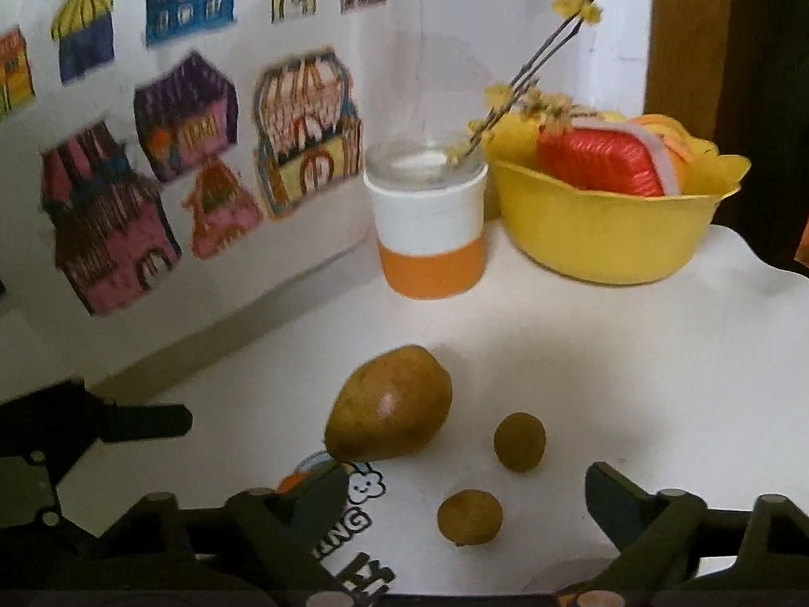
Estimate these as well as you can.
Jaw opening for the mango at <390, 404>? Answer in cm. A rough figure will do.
6

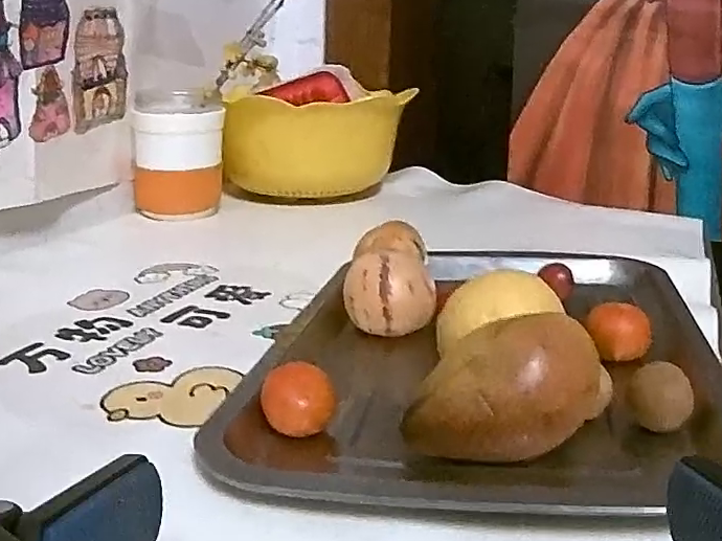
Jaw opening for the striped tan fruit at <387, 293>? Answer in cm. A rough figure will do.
5

